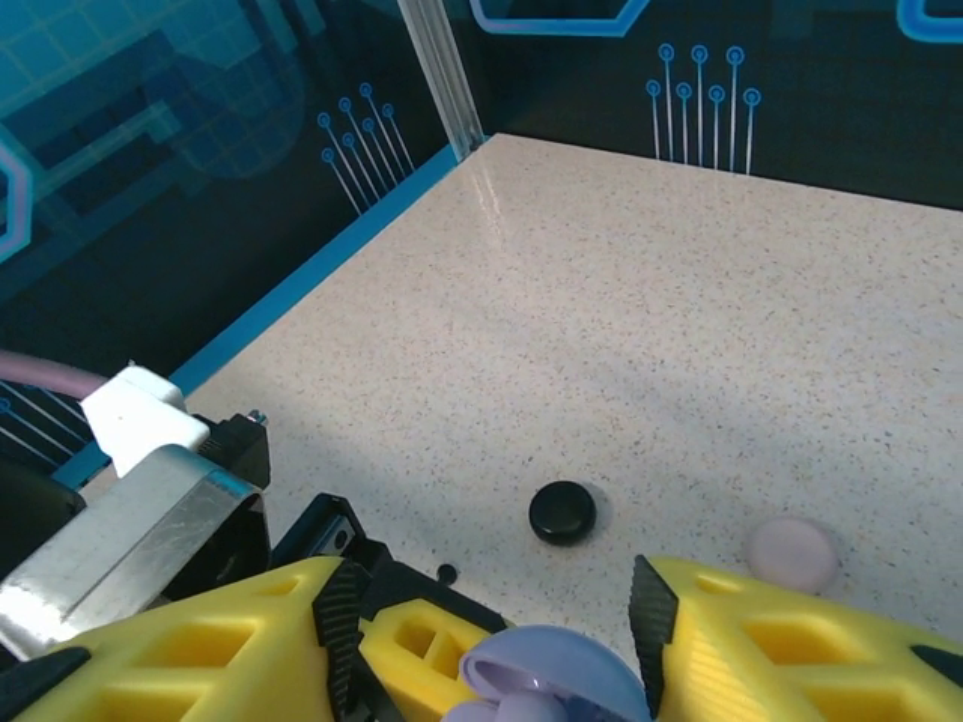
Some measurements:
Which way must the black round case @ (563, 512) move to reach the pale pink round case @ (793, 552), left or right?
Right
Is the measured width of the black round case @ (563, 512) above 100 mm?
No
